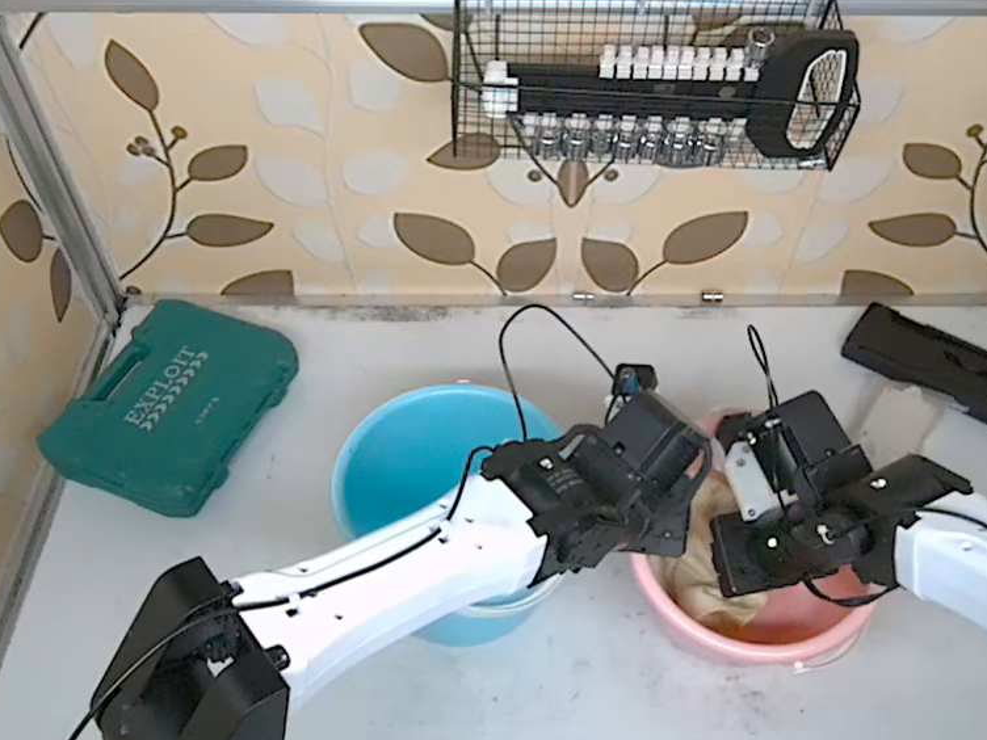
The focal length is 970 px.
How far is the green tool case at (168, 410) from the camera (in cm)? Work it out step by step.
Real span ≈ 25.0 cm
Edges: (102, 494), (235, 327)
Span in pixels = √((235 − 102)² + (494 − 327)²) = 213 px
Depth = focal length × real span ÷ span in pixels = 970 × 25.0 ÷ 213 = 113.8 cm
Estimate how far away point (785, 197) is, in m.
1.138
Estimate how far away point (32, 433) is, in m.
1.029
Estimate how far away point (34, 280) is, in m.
1.125
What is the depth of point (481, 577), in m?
0.543
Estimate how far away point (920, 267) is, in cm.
122.5
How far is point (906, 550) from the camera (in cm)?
59.6
